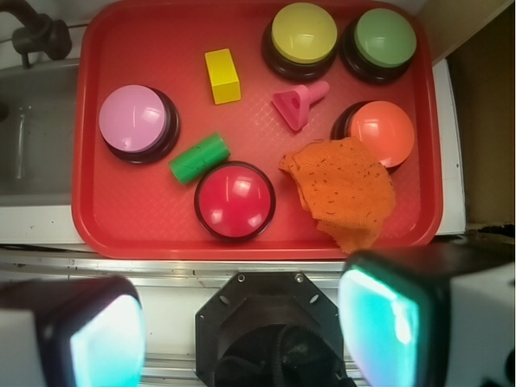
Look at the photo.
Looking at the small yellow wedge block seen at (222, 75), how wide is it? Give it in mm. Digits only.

32

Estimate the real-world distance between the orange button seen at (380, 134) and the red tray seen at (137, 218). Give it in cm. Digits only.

28.2

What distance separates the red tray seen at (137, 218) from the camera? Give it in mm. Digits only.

303

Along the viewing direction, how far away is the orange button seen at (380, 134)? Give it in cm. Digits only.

27.3

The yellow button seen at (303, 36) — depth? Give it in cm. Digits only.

27.4

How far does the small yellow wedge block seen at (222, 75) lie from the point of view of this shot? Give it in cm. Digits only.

28.7

